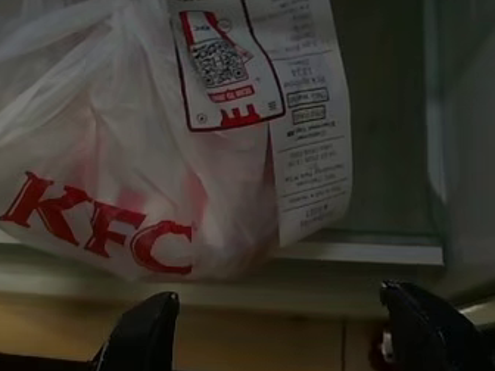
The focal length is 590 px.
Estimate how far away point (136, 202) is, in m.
0.330
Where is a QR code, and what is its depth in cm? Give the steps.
Position in the image: (217, 59)
Opposite edges: (196, 68), (241, 57)
Span in the image = √((241 − 196)² + (68 − 57)²) = 46 px
True span ≈ 2.5 cm
Distance from the camera = focal length × true span ÷ span in the image = 590 × 2.5 ÷ 46 = 32.1 cm
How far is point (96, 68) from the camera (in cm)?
30.2
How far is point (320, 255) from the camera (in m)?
0.394
